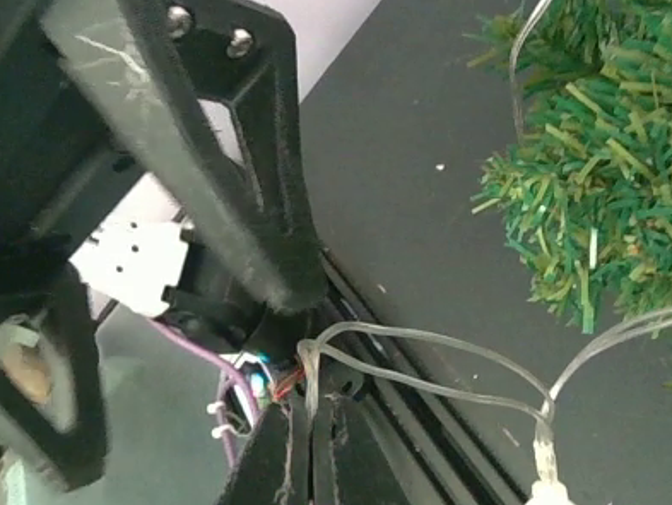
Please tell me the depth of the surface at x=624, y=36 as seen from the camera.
20.8cm.
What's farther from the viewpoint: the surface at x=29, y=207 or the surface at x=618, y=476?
The surface at x=618, y=476.
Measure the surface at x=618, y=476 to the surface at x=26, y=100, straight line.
37.0cm.
